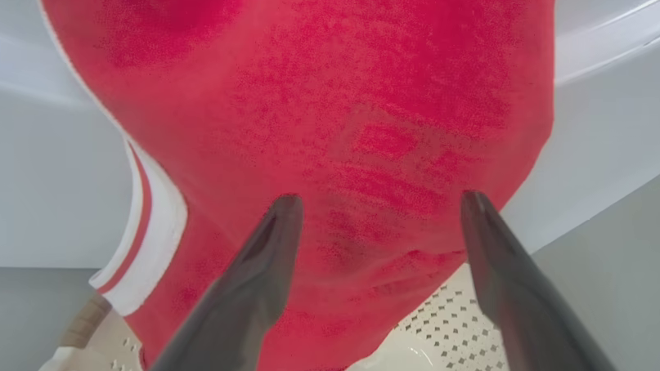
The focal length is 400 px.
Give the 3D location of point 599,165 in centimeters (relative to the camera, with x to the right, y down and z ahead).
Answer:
(17.2, -1.1, 23.6)

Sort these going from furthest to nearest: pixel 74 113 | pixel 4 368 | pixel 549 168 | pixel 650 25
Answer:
pixel 4 368 → pixel 549 168 → pixel 74 113 → pixel 650 25

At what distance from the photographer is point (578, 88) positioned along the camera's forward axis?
0.17 metres

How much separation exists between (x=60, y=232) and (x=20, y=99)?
0.14 m

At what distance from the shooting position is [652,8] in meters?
0.14

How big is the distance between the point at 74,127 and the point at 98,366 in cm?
13.8

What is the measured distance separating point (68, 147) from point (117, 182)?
0.124 feet

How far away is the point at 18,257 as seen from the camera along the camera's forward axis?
0.33 metres

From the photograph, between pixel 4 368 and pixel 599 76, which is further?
pixel 4 368

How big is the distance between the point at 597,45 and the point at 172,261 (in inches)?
7.87

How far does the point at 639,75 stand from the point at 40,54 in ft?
0.84

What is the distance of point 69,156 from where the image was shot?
20.8 centimetres

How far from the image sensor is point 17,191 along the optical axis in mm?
236

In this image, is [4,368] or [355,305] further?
[4,368]

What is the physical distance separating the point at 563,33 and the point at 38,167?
0.26 m

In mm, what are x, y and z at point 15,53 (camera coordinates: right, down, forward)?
(-124, -52, 164)

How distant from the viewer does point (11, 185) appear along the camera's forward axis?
0.752ft

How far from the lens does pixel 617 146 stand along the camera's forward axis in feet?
0.71

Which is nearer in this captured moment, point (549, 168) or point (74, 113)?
point (74, 113)

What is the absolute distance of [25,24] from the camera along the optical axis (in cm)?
15.3

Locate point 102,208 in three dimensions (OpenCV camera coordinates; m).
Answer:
(-0.137, 0.014, 0.262)

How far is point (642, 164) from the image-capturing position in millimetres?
237

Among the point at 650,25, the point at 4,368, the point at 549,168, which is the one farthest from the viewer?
the point at 4,368
